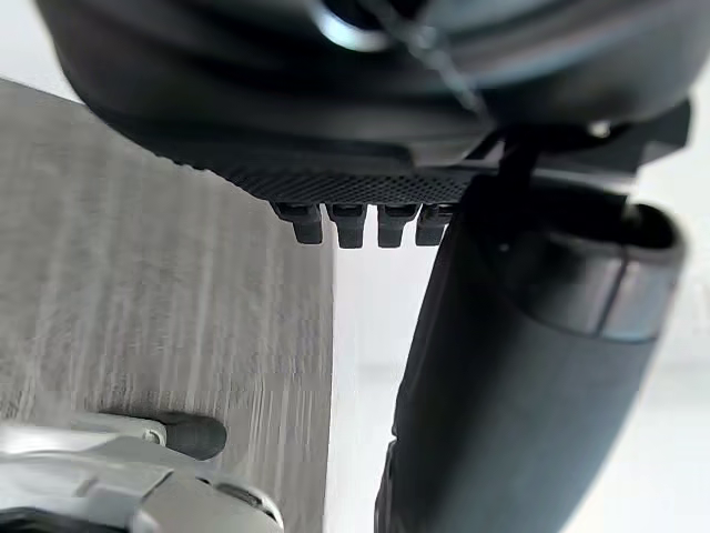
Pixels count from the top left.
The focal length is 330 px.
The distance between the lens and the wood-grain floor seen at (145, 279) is 55.3 cm.
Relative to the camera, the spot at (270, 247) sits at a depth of 70.2 cm.
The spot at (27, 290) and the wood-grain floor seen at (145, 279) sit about 14.9 cm from each other.
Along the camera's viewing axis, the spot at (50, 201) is 51.1 cm out.
